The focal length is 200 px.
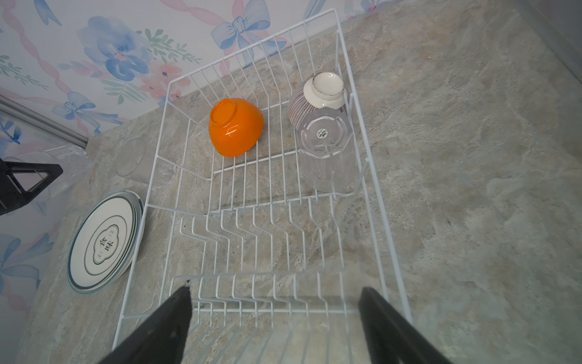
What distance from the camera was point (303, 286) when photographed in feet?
0.986

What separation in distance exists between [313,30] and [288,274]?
1.671ft

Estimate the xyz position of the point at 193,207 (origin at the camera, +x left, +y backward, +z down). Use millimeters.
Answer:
(171, -429, 50)

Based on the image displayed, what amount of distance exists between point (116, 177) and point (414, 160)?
0.707 meters

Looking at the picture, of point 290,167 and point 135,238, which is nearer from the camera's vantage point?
point 290,167

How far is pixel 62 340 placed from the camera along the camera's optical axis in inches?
17.24

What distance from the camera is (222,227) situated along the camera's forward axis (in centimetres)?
37.7

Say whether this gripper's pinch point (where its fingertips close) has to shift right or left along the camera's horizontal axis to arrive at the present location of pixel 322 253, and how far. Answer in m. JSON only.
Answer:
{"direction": "right", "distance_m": 0.070}

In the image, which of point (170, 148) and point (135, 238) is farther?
point (170, 148)

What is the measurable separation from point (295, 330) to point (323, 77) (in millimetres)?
350

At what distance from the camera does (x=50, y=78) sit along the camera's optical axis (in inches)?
21.17

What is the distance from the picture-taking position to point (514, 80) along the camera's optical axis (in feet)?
0.952

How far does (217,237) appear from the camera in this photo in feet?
1.257

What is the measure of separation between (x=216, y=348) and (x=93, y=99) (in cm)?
71.2

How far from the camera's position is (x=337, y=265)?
0.962 ft

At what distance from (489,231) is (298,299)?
252 mm

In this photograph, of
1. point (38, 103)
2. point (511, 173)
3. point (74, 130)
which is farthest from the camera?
point (74, 130)

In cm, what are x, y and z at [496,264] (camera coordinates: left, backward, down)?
(-25.4, -23.3, 8.8)

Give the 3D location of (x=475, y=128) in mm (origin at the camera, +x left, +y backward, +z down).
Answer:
(-283, -287, -71)

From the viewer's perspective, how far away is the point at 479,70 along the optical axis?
31.2cm

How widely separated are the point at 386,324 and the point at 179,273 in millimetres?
401

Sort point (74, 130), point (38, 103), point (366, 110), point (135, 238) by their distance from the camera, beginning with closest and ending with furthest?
1. point (366, 110)
2. point (135, 238)
3. point (38, 103)
4. point (74, 130)

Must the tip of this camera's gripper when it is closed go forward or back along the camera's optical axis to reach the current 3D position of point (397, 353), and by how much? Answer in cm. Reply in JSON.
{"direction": "back", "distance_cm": 2.7}

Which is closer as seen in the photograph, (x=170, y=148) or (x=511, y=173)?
(x=511, y=173)

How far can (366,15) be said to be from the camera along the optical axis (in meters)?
0.439

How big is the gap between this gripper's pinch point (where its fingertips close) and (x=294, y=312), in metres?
0.235

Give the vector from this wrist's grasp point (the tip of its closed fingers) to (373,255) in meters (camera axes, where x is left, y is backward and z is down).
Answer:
(-0.137, -0.187, 0.045)
